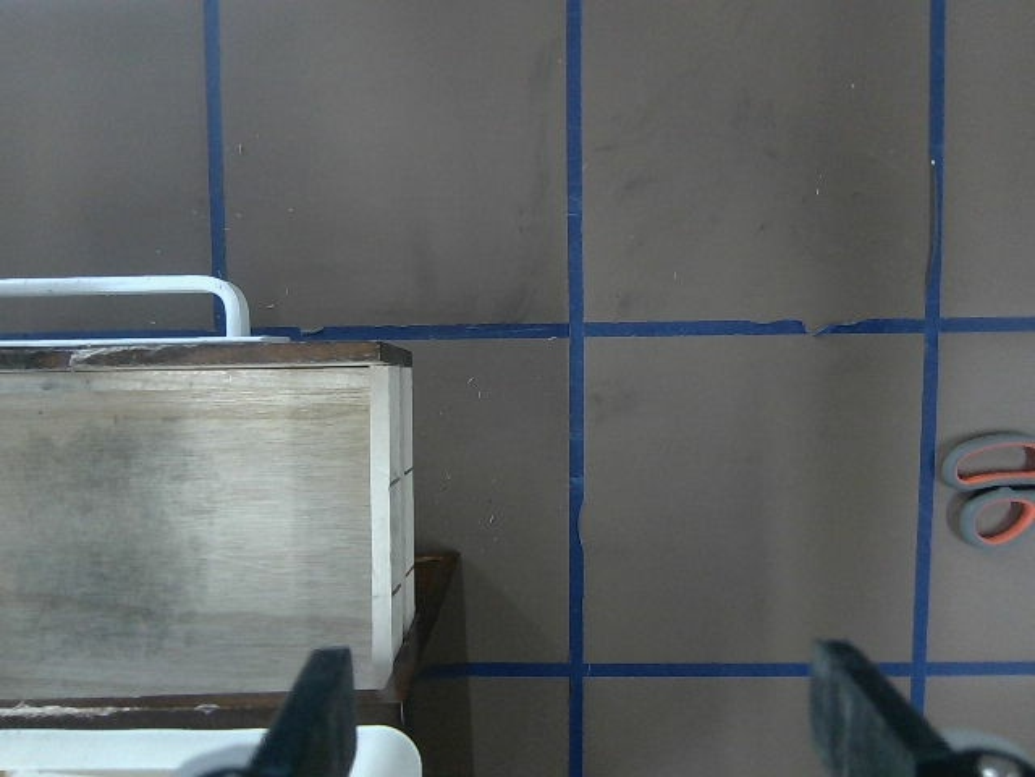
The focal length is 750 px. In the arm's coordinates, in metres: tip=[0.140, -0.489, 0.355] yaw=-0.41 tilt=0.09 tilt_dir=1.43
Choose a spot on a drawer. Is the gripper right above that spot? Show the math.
Drawer: pixel (196, 502)
Where the gripper would land: (556, 466)
Gap right in the image: about -0.193 m
Gap up in the image: about 0.000 m
Image right, in the arm's axes = (cos(yaw), sin(yaw)) = (cos(-0.41), sin(-0.41)) = (0.917, -0.399)
Image up, in the arm's axes = (-sin(yaw), cos(yaw)) = (0.399, 0.917)
Move = gap right * image right + gap up * image up = -0.193 * (0.917, -0.399) + 0.000 * (0.399, 0.917) = (-0.177, 0.077) m
Goal = tip + move = (0.140, -0.489) + (-0.177, 0.077) = (-0.037, -0.412) m
Distance to move = sqrt((-0.177)^2 + 0.077^2) = 0.193 m
Lined up (within 0.02 m)? 0.193 >= 0.02, so no
